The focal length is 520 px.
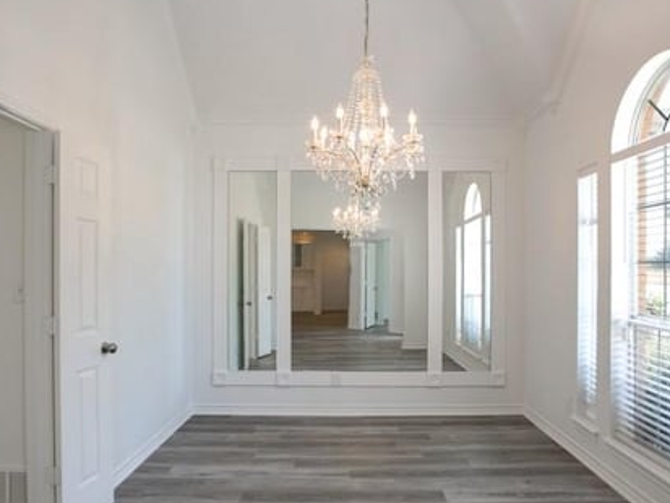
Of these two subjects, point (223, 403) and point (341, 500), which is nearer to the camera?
point (341, 500)

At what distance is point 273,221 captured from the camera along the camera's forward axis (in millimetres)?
5538

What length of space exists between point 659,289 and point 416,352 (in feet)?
8.75

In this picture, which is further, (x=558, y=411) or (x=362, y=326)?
(x=362, y=326)

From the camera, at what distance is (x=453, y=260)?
5.48m

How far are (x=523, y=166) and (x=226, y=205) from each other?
3.12 meters

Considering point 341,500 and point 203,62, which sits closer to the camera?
point 341,500

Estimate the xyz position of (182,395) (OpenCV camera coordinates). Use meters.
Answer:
(-1.50, 1.42, 5.06)

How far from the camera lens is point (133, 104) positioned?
13.0 feet

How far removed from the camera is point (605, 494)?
11.2ft

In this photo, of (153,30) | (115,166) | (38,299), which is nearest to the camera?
(38,299)

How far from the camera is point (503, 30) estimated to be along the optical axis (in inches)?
176

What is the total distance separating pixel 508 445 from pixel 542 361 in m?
0.92

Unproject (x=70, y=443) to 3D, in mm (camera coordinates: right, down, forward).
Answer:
(-1501, 1094, 2925)

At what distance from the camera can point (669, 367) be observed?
10.1 feet

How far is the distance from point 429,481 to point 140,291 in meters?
2.61

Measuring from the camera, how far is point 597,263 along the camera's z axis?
149 inches

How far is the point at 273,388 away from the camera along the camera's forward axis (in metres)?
5.40

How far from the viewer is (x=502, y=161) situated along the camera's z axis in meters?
5.43

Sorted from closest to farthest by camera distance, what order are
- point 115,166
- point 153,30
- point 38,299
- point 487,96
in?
point 38,299 < point 115,166 < point 153,30 < point 487,96

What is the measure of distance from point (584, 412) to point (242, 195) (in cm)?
383

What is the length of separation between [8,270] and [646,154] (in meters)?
3.96

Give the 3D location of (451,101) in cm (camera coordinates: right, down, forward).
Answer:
(118, -151, 530)
